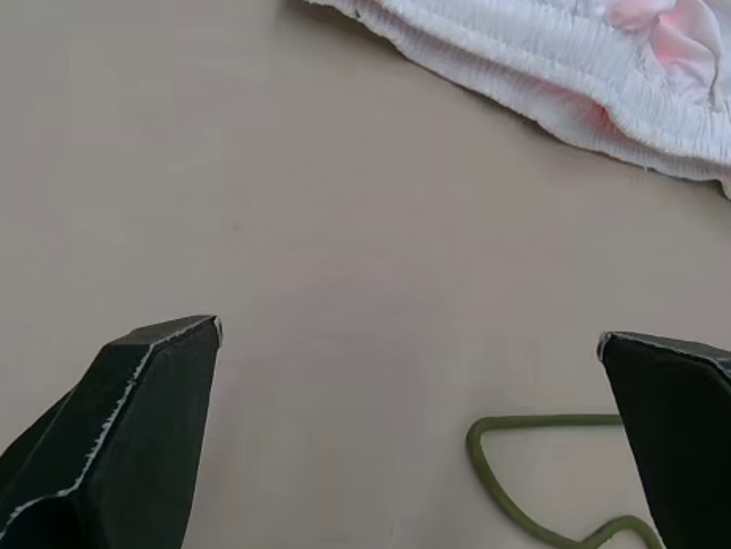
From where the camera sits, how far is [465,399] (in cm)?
18.9

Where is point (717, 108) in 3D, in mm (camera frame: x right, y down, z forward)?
(148, -70, 264)

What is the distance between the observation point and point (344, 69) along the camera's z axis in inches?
8.29

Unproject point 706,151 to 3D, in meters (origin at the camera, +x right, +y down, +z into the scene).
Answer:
(0.137, -0.050, 0.253)

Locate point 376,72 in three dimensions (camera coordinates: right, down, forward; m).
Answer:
(0.004, -0.069, 0.216)

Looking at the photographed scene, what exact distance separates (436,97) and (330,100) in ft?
0.14

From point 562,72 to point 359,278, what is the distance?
0.370 ft

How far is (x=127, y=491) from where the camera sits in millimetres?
63

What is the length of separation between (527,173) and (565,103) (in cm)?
3.3

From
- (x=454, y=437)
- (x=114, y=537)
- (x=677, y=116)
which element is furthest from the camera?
(x=677, y=116)

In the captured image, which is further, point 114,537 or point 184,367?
point 184,367

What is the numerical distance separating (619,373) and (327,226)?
111 mm

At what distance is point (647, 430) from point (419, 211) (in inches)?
5.04

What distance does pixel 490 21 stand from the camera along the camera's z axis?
22.4 cm

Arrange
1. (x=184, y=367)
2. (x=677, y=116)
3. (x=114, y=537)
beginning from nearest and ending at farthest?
(x=114, y=537), (x=184, y=367), (x=677, y=116)

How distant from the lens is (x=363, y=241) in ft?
0.63

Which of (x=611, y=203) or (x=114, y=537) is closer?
(x=114, y=537)

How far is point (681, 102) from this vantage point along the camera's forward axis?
0.26 m

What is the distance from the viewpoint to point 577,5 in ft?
0.76

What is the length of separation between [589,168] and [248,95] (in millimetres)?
135

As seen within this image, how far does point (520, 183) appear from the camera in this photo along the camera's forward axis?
0.749 feet

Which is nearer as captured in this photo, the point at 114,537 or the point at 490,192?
the point at 114,537

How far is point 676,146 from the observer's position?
250mm
